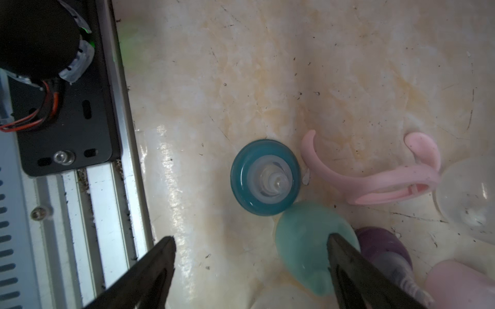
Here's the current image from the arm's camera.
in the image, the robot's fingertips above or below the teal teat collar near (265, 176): below
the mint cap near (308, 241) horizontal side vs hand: right
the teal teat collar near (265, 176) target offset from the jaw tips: right: 1 cm, up: 1 cm, forward: 6 cm
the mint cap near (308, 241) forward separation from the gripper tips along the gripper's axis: 3 cm
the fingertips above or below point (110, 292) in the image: above
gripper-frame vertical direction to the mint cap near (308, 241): down
